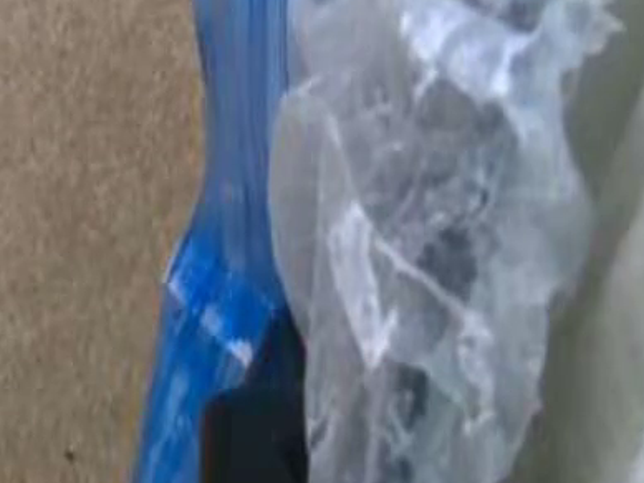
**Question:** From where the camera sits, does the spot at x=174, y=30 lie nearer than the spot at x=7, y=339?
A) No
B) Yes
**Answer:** A

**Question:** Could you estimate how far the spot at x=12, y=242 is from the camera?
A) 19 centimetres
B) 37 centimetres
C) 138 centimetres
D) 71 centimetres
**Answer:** B

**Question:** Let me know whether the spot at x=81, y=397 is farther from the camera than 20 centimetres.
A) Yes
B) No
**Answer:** A

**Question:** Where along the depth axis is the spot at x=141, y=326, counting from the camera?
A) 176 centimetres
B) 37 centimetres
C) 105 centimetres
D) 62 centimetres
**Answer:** B

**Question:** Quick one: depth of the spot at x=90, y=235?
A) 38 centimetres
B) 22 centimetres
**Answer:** A

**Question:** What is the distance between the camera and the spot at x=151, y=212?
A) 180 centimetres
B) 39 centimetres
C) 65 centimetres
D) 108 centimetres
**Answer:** B

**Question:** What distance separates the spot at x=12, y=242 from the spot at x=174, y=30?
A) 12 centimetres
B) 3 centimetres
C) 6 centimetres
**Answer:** A

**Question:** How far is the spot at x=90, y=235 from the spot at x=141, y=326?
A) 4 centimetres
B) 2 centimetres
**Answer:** A

